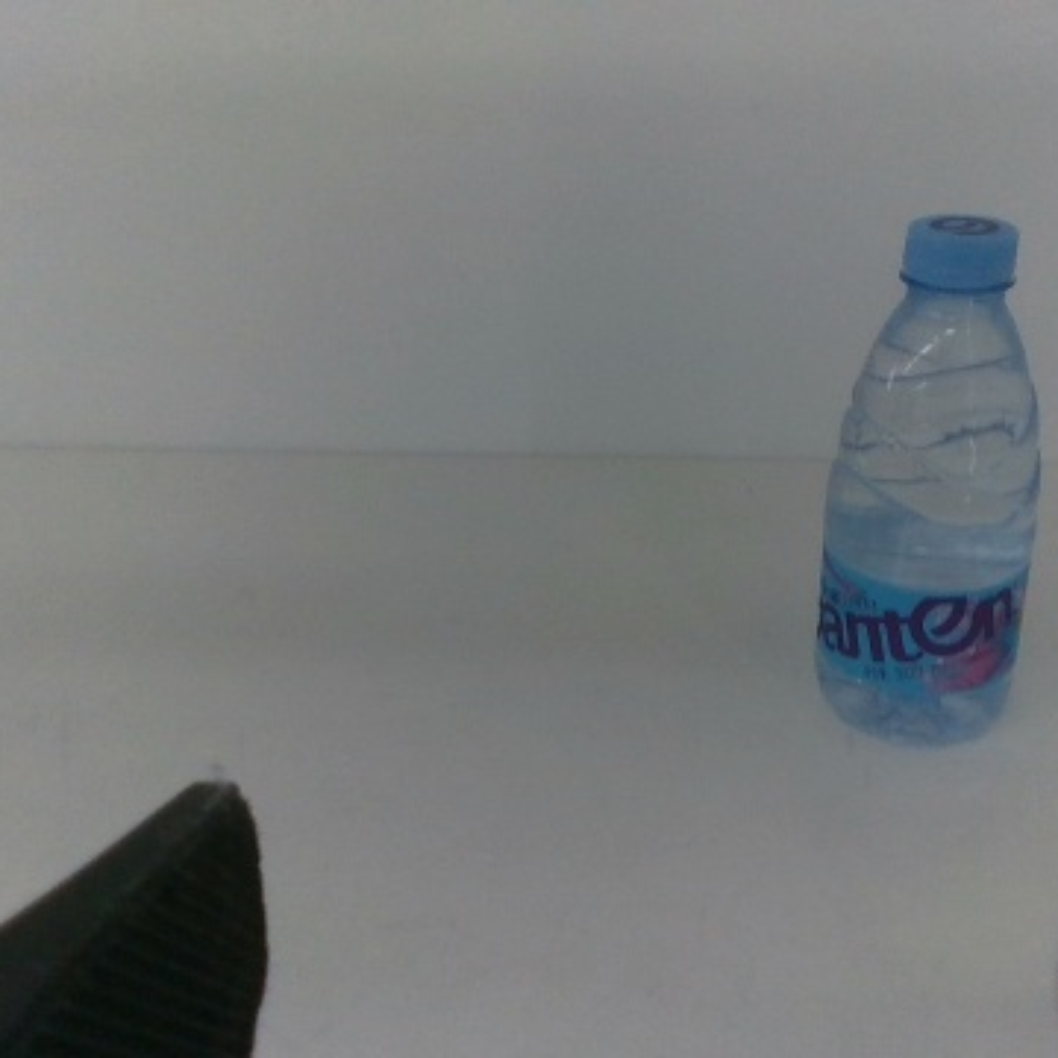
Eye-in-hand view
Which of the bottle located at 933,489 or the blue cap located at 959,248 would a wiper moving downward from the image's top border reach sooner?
The blue cap.
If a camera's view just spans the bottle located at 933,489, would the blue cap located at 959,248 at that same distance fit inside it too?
Yes.
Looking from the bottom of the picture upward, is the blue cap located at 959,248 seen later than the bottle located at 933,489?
Yes.
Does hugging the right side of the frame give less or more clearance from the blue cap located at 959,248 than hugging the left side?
Less.
